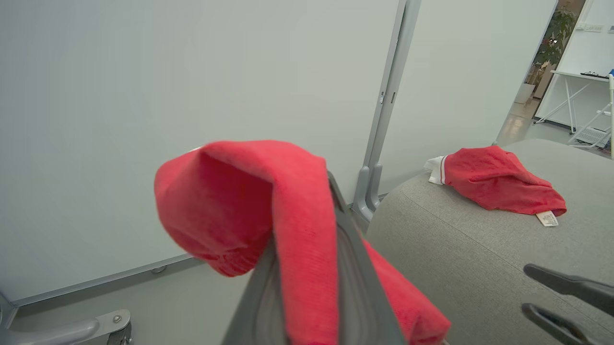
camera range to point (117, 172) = 46 centimetres
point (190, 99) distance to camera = 46 centimetres
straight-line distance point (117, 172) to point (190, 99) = 21 centimetres
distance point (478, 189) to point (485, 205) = 4 centimetres
